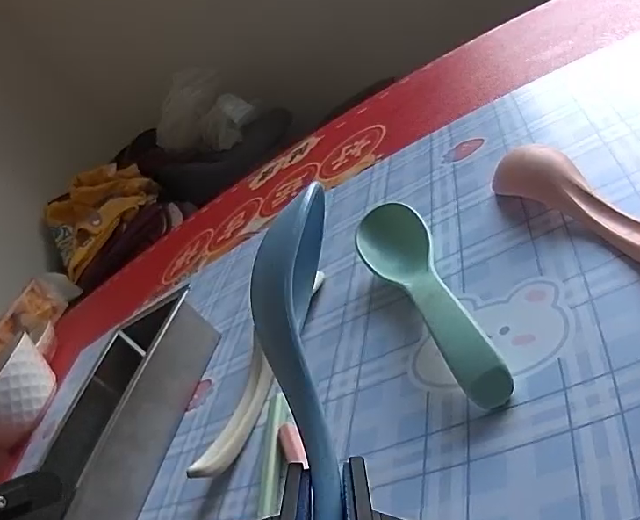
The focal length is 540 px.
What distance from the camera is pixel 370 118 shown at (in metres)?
0.518

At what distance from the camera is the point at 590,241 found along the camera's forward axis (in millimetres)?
195

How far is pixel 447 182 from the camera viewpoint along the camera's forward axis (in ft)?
1.023

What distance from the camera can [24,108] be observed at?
1216 mm

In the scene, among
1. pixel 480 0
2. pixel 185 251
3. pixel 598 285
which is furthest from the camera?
pixel 480 0

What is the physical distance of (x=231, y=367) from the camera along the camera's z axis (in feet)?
1.023

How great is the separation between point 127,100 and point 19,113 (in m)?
0.302

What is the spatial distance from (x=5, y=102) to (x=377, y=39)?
0.921m

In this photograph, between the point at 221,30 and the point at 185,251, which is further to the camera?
the point at 221,30

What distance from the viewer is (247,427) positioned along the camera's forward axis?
243 mm

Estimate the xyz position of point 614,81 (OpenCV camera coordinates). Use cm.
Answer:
(17.2, -11.3, 27.8)

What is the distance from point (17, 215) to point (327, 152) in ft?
2.896

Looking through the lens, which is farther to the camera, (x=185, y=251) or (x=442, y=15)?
(x=442, y=15)

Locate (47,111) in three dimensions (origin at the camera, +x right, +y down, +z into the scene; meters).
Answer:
(-0.710, -0.419, 1.278)

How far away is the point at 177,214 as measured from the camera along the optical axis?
3.376ft

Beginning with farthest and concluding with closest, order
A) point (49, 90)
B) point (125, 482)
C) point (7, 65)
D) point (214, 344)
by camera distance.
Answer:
point (49, 90)
point (7, 65)
point (214, 344)
point (125, 482)

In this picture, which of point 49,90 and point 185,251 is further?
point 49,90

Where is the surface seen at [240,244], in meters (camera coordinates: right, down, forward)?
(-0.070, -0.014, 0.477)

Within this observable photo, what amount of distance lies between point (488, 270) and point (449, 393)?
0.063m

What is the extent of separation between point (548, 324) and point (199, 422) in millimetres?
195

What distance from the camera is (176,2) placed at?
1219mm

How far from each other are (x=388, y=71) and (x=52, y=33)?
0.916 metres

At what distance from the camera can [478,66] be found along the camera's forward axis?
44.2 centimetres
